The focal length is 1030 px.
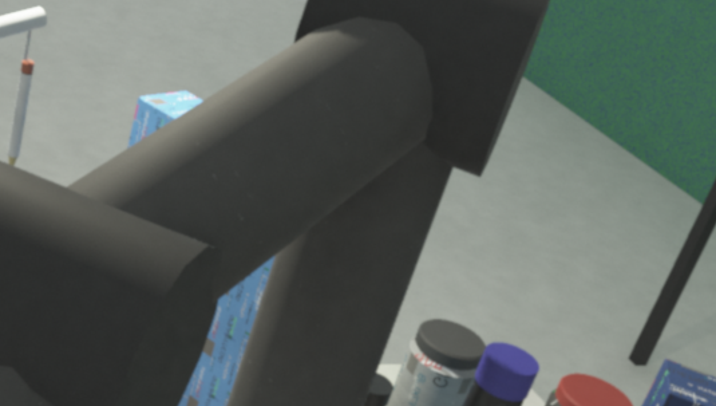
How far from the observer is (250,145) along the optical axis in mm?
410

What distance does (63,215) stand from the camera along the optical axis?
35.8 cm

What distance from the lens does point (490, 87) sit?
0.47 meters

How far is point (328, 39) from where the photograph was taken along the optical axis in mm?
459

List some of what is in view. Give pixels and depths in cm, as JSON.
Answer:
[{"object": "pen", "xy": [20, 110], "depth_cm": 74.5}]

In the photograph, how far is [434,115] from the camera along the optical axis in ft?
1.57

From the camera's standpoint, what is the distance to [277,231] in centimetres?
41.8

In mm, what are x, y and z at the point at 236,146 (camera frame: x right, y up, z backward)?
(-48, 22, -408)

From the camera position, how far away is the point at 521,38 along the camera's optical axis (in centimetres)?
46.6

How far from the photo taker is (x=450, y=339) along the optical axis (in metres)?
0.95

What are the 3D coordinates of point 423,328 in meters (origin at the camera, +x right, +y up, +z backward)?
(0.061, -0.117, -0.957)
